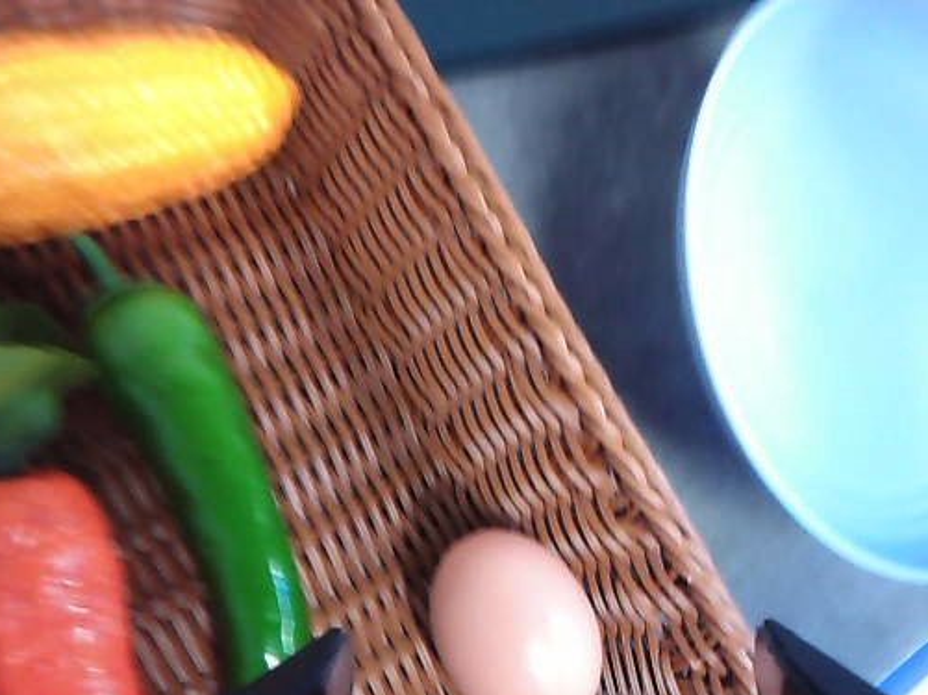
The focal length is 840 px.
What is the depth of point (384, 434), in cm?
26.2
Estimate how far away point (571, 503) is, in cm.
24.7
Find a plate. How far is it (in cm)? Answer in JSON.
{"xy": [877, 278], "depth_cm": 37.4}
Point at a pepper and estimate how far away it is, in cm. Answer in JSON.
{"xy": [200, 466], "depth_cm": 20.9}
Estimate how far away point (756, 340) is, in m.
0.34
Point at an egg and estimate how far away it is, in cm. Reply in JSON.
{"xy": [515, 632], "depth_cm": 22.7}
